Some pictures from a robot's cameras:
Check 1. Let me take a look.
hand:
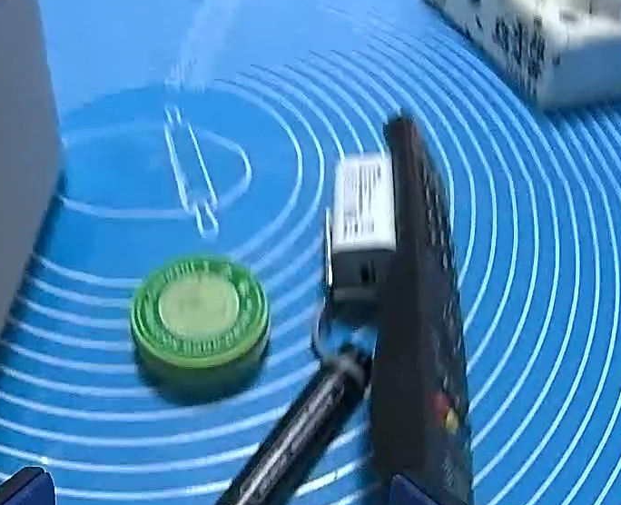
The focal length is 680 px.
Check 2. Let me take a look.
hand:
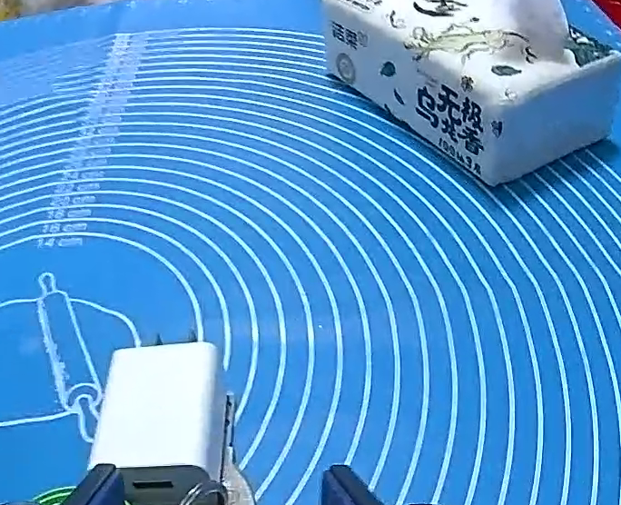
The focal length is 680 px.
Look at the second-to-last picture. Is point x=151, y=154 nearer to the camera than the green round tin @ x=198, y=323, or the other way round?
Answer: green round tin @ x=198, y=323
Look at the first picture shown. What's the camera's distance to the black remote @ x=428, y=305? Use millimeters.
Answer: 214
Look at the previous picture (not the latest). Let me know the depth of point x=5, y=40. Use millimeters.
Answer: 198
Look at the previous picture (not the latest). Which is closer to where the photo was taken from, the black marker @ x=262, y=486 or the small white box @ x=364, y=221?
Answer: black marker
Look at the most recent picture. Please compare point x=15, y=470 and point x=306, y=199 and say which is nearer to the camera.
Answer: point x=15, y=470
